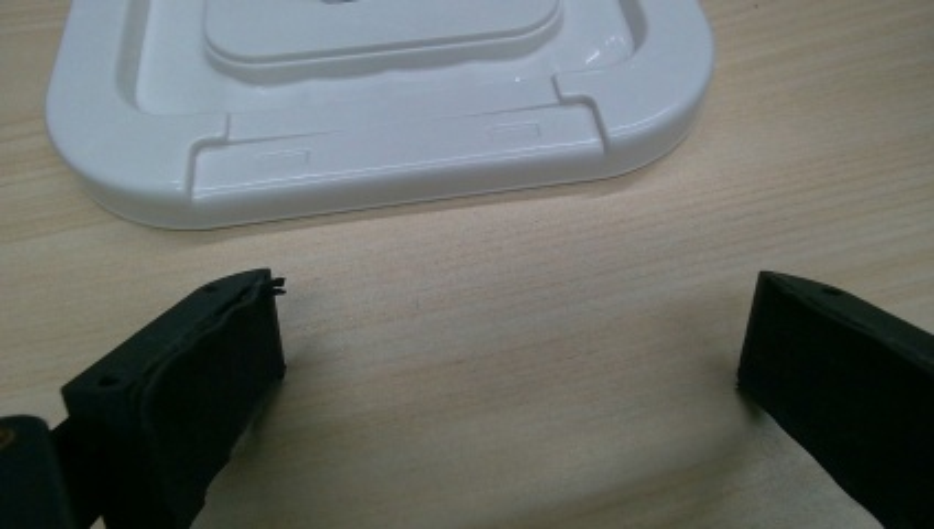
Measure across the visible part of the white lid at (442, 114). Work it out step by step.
Actual span ≈ 16.0 cm
Edge pixels: (47, 114), (694, 114)
Span in the image = 694 − 47 = 647 px
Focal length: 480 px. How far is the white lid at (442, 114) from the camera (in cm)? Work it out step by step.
Distance from the camera = focal length × actual span ÷ span in the image = 480 × 16.0 ÷ 647 = 11.9 cm
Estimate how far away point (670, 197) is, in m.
0.118
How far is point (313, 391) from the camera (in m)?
0.098
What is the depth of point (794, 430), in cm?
7.7
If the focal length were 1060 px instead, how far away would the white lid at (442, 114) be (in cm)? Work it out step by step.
Distance from the camera = focal length × actual span ÷ span in the image = 1060 × 16.0 ÷ 647 = 26.2 cm
